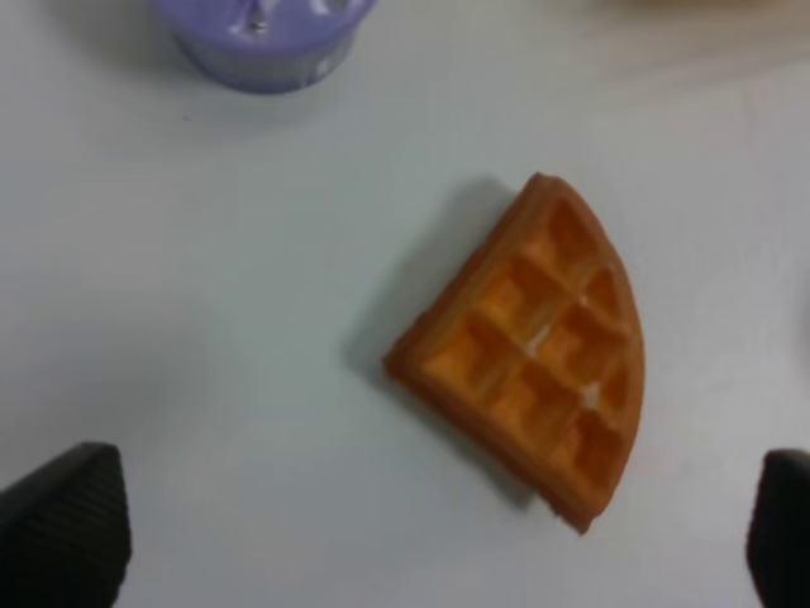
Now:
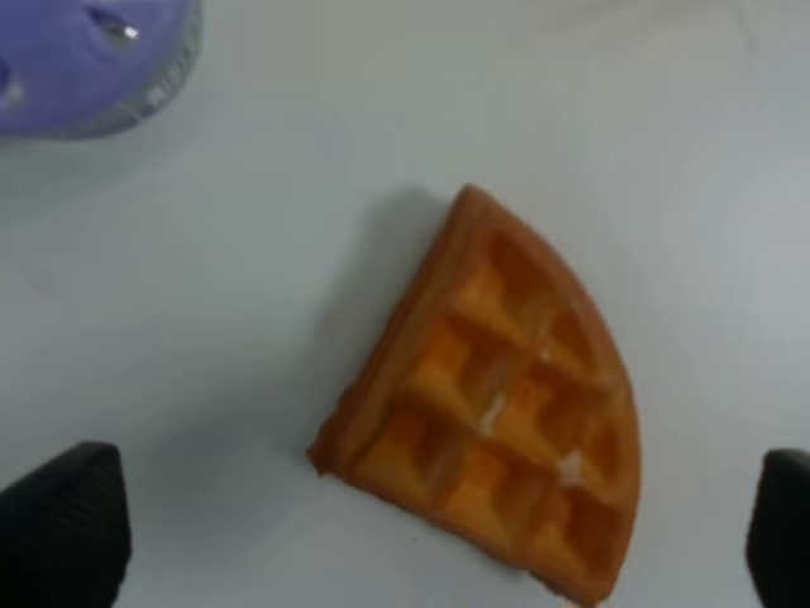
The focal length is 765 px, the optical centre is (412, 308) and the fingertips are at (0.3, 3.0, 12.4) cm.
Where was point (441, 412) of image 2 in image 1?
[500, 332]
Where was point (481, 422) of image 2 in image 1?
[528, 345]
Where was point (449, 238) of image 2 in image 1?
[522, 207]
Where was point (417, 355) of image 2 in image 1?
[486, 288]
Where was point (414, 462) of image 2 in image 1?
[468, 375]
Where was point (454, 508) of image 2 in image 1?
[495, 416]
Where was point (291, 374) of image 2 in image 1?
[372, 306]
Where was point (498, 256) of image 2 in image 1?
[555, 226]
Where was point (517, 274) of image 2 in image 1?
[567, 242]
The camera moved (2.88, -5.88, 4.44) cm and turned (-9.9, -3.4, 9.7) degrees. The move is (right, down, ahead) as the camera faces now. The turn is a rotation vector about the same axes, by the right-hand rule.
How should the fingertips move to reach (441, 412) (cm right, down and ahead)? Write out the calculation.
Match in image 1: (500, 332)
Lens distortion: small
With the camera's turn undone = (500, 332) rotated by (9.9, 3.4, -9.7) degrees = (539, 180)
Parallax in y = 180 − 412 = -232 px
Pixels from centre = 180 − 308 = -128 px
Depth = (focal length × move down − pixels from centre × move ahead) ÷ parallax = (765 × (-5.88) − (-128) × 4.44) ÷ (-232) = (-4498.2 − (-568.32)) ÷ (-232) = -3929.88 ÷ (-232) = 16.9 cm
Right of the camera = (x − centre x) × depth ÷ focal length = (441 − 412) × 16.9 ÷ 765 = 0.6 cm
Down from the camera = (y − centre y) × depth ÷ focal length = (412 − 308) × 16.9 ÷ 765 = 2.3 cm
From the fingertips = (right, down, depth) − fingertips = (0.6, 2.3, 16.9) − (0.3, 3.0, 12.4) = (0.3, -0.7, 4.5) cm
Would closing now pinch that exact spot? no
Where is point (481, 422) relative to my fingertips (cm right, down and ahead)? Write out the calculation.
Match in image 1: (528, 345)
Lens distortion: small
With the camera's turn undone = (528, 345) rotated by (9.9, 3.4, -9.7) degrees = (569, 188)
Parallax in y = 188 − 422 = -234 px
Pixels from centre = 188 − 308 = -120 px
Depth = (focal length × move down − pixels from centre × move ahead) ÷ parallax = (765 × (-5.88) − (-120) × 4.44) ÷ (-234) = (-4498.2 − (-532.8)) ÷ (-234) = -3965.4 ÷ (-234) = 16.9 cm
Right of the camera = (x − centre x) × depth ÷ focal length = (481 − 412) × 16.9 ÷ 765 = 1.5 cm
Down from the camera = (y − centre y) × depth ÷ focal length = (422 − 308) × 16.9 ÷ 765 = 2.5 cm
From the fingertips = (right, down, depth) − fingertips = (1.5, 2.5, 16.9) − (0.3, 3.0, 12.4) = (1.2, -0.5, 4.5) cm
Would closing now pinch that exact spot? no
